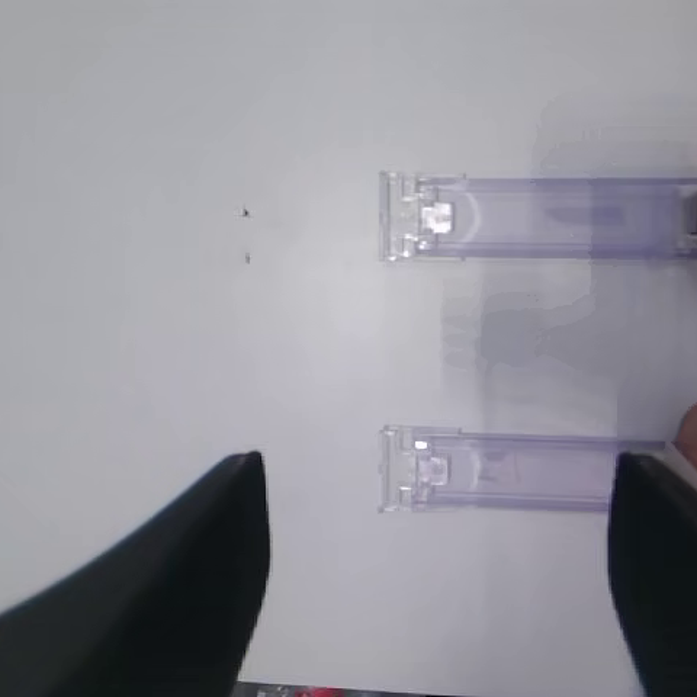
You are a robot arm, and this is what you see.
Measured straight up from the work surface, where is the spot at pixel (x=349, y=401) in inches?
0.0 inches

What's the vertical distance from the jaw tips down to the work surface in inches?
7.8 inches

